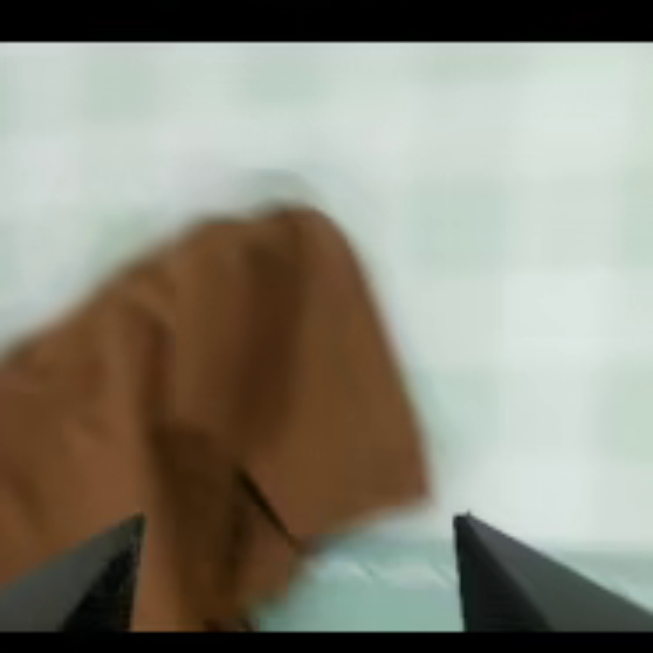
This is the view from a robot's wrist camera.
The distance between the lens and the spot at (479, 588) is 0.17 m.
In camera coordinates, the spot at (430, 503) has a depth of 0.35 m.
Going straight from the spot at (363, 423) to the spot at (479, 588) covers 0.17 m.
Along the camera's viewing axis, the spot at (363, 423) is 0.34 m out.
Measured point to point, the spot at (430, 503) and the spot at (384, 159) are 0.15 m apart.
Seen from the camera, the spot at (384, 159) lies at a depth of 0.34 m.
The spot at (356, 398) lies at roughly 0.34 m from the camera.
